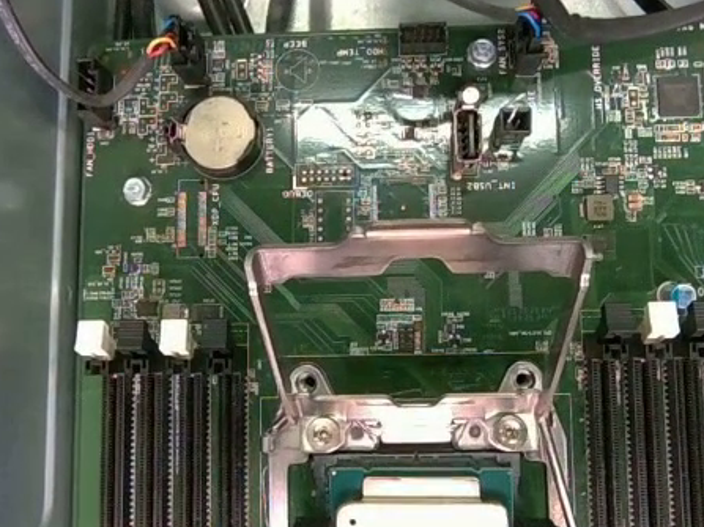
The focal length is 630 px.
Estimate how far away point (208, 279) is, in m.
0.17
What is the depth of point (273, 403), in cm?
16.2
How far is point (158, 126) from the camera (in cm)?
17.2
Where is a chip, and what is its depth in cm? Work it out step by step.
Pixel: (679, 93)
Opposite edges: (657, 97), (700, 95)
Apparent size = √((700 − 657)² + (97 − 95)²) = 43 px
True size ≈ 1.1 cm
Distance from the camera = focal length × true size / apparent size = 630 × 1.1 / 43 = 16.1 cm
